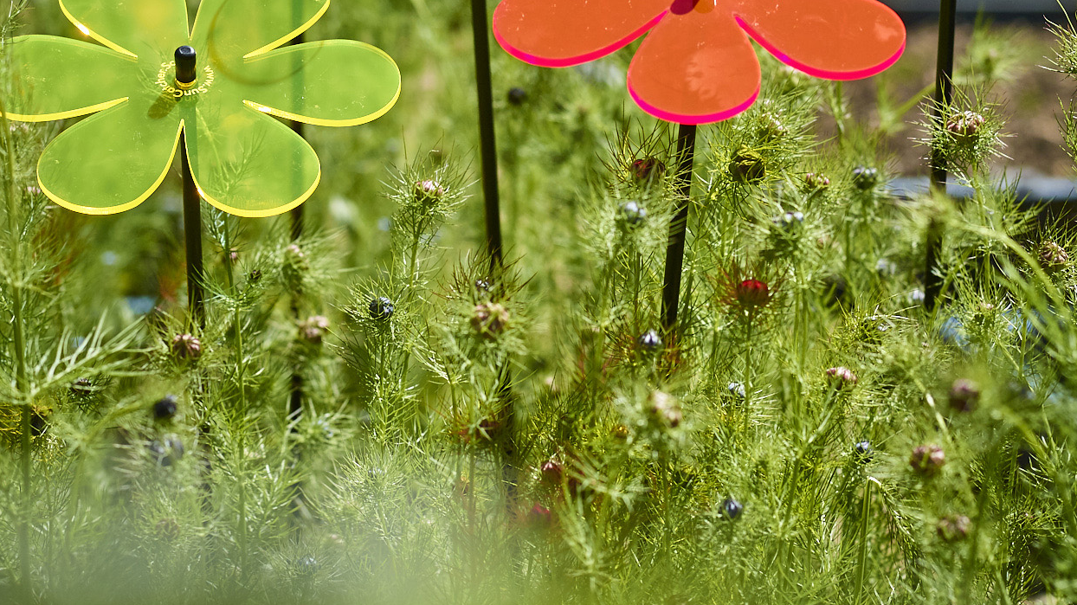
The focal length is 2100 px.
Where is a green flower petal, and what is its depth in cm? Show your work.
Position in the image: (318, 82)
Edge pixels: (216, 82), (398, 82)
Span in the image = 398 − 216 = 182 px
Physical span ≈ 8.6 cm
Distance = focal length × physical span / span in the image = 2100 × 8.6 / 182 = 99.2 cm
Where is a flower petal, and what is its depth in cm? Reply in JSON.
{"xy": [578, 17], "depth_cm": 97.4}
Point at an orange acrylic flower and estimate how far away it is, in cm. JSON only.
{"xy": [708, 12], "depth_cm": 97.7}
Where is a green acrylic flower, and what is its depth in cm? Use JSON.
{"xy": [204, 107], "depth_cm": 98.9}
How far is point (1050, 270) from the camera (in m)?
1.024
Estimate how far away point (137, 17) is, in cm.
102.5
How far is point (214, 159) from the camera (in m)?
0.962
